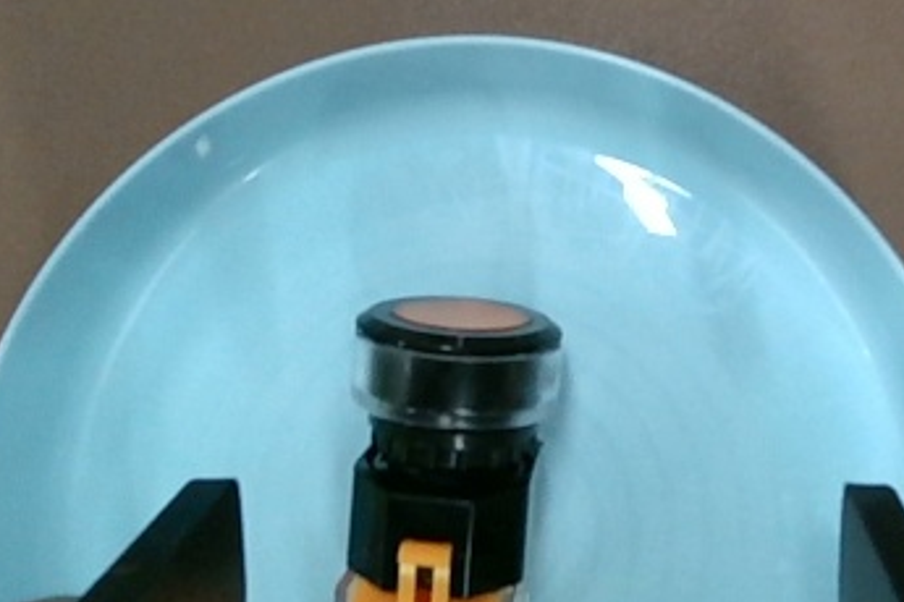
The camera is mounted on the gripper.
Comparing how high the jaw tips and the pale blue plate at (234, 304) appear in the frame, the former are lower.
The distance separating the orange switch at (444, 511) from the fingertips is 1.7 centimetres.
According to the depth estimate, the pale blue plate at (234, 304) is 19.8 centimetres from the camera.
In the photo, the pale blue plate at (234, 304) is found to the left of the gripper.
